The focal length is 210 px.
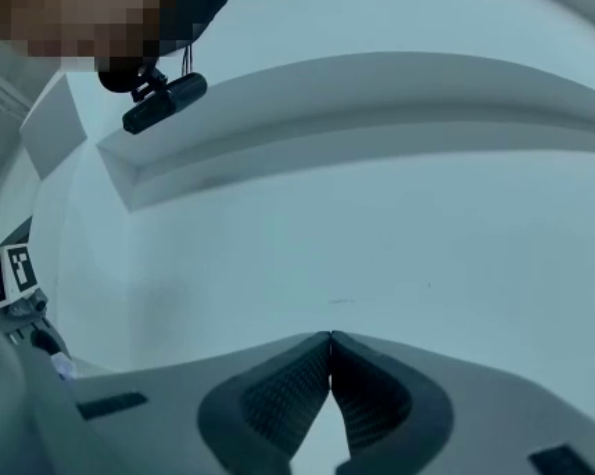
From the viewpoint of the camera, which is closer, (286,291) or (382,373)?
(382,373)

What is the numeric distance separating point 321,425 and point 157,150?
0.739 metres

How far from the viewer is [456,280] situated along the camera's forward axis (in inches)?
12.89

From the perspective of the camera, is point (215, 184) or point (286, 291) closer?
point (286, 291)

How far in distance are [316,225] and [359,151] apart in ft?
0.631

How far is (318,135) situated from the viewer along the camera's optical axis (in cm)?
46.0

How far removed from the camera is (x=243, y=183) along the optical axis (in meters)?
0.476

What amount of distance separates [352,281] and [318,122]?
37.7 centimetres

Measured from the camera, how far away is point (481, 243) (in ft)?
1.074

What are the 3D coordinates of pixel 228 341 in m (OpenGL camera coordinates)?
(-0.146, -0.211, -0.407)

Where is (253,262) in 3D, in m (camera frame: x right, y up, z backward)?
(-0.091, -0.051, -0.429)

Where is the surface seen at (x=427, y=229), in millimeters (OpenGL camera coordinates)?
(253, 16, -361)

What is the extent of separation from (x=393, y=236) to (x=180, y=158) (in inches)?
22.80

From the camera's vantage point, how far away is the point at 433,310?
1.075 feet

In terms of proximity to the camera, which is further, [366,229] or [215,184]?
[215,184]

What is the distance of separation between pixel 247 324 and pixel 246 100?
46.7cm

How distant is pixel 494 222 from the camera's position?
327 mm

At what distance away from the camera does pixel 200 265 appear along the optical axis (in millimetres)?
457

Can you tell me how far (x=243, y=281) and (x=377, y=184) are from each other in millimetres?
340

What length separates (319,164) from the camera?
17.45 inches

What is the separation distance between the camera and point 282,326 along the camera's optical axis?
38.8 cm
